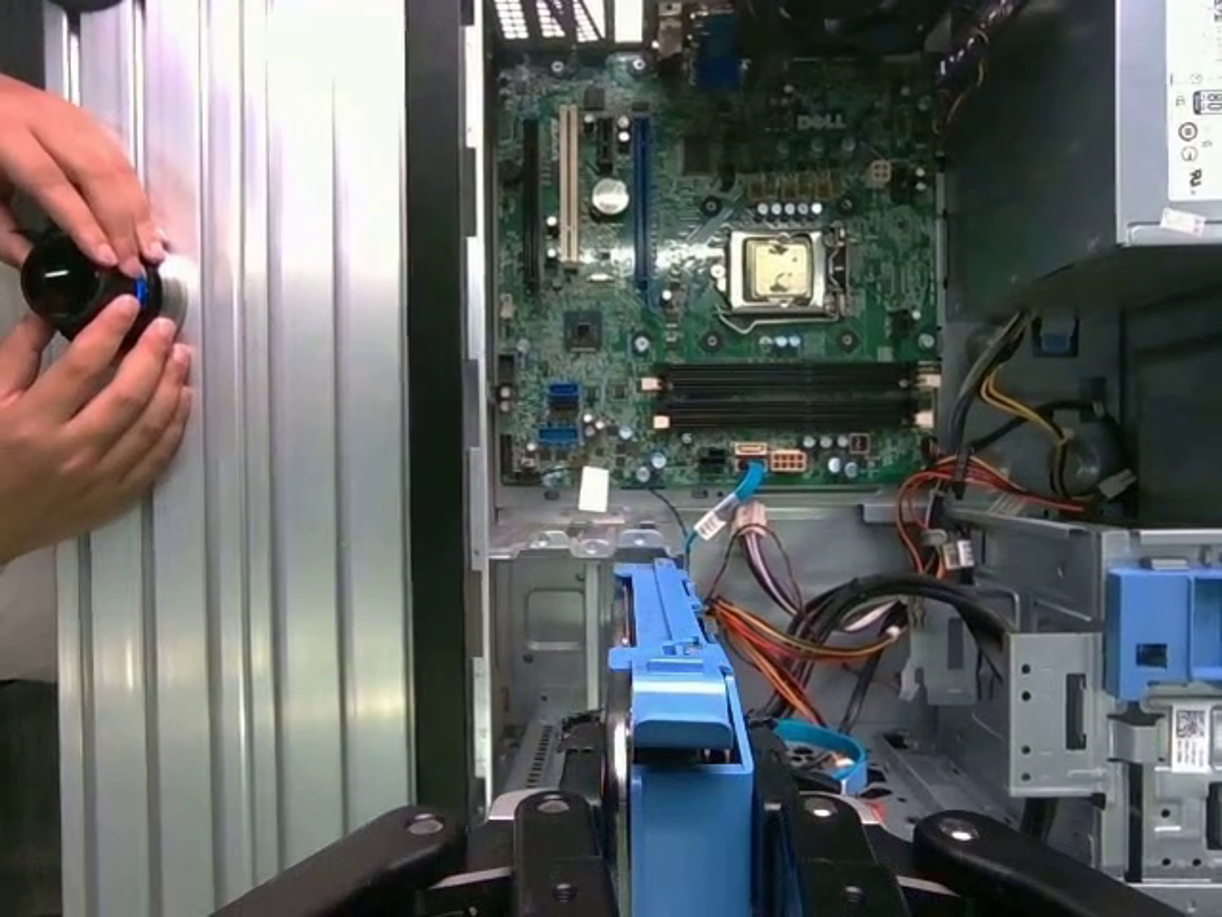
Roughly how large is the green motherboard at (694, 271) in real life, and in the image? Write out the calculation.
True span ≈ 24.5 cm
Opposite edges: (497, 271), (934, 271)
Apparent span = 934 − 497 = 437 px
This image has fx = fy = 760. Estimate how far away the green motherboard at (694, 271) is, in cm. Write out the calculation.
Depth = focal length × true span ÷ apparent span = 760 × 24.5 ÷ 437 = 42.6 cm
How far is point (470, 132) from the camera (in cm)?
27.2
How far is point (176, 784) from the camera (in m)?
0.449
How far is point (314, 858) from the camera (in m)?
0.096
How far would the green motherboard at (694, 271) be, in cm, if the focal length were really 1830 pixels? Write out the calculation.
Depth = focal length × true span ÷ apparent span = 1830 × 24.5 ÷ 437 = 102.6 cm
